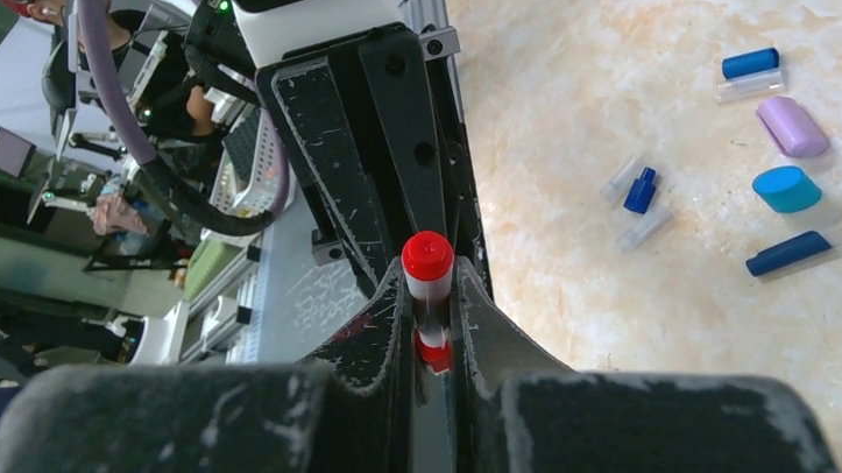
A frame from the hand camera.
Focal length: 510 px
how long is the thing, the pink highlighter
Tell me briefly.
It's 4.3 cm long.
